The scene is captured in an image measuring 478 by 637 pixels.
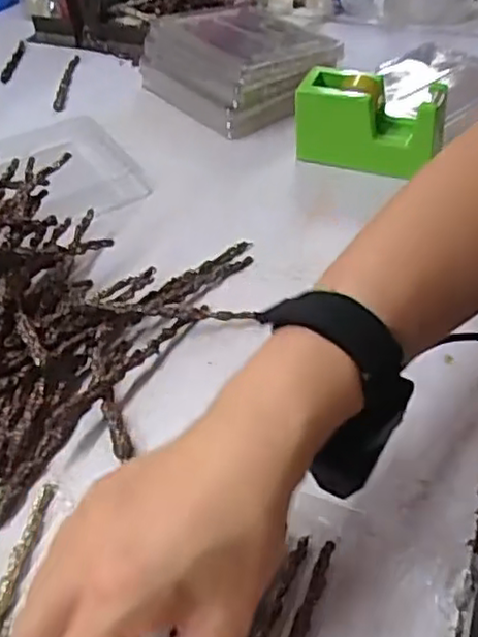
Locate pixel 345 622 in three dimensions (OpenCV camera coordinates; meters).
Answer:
(0.052, 0.147, 0.345)

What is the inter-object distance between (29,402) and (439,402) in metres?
0.262

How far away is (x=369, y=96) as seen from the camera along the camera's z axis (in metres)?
0.594

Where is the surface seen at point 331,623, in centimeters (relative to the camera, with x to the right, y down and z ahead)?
(4.5, 14.7, 34.4)

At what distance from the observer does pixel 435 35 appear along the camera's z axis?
85.5 centimetres

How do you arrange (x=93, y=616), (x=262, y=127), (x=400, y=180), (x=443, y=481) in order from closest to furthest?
(x=93, y=616) < (x=443, y=481) < (x=400, y=180) < (x=262, y=127)

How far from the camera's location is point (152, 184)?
64.7cm

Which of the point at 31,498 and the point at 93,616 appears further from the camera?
the point at 31,498

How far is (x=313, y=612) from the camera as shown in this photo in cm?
34.6

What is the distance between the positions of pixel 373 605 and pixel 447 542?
55mm

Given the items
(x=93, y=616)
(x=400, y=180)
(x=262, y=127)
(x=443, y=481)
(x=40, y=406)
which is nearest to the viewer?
(x=93, y=616)

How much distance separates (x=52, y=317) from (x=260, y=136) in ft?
1.067

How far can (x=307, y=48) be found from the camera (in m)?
0.717

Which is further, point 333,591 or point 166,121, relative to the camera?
point 166,121

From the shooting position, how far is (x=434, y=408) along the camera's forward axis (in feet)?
1.470

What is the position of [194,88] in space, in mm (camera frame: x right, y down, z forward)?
(-47, -244, 719)

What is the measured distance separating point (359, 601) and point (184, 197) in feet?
1.284

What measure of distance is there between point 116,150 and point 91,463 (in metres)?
0.352

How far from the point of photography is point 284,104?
2.324ft

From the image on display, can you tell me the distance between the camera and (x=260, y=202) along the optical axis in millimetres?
625

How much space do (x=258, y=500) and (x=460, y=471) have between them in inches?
6.85

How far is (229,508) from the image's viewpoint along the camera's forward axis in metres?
0.277

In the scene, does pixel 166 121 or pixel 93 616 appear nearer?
pixel 93 616
